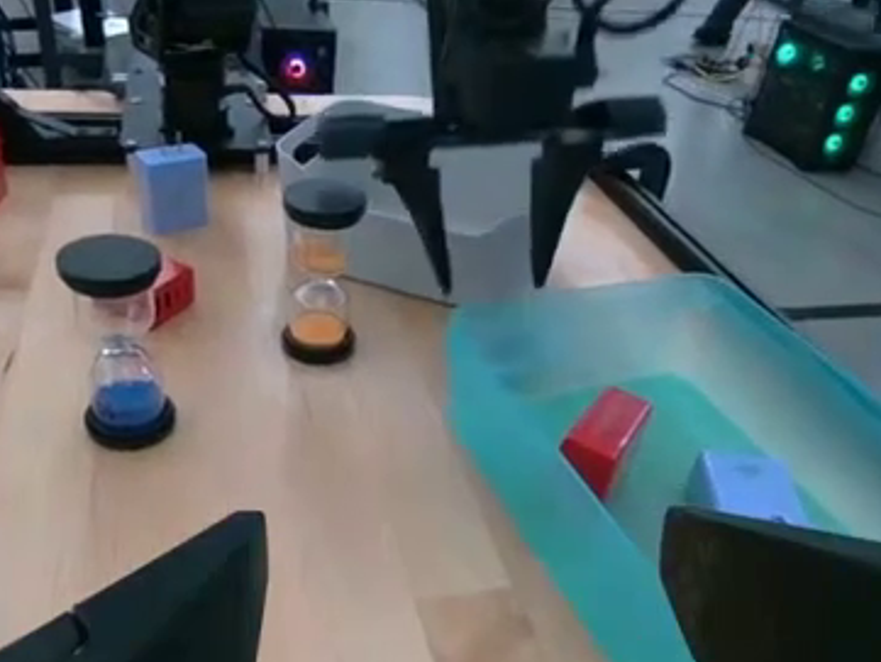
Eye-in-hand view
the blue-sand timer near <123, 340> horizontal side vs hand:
Left.
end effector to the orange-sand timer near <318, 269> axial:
35.3 centimetres.
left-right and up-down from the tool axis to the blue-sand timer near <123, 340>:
Left 14.5 centimetres; down 4.7 centimetres.
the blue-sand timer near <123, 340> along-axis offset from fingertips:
27.6 centimetres.
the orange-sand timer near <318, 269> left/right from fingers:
Left 5.7 centimetres.
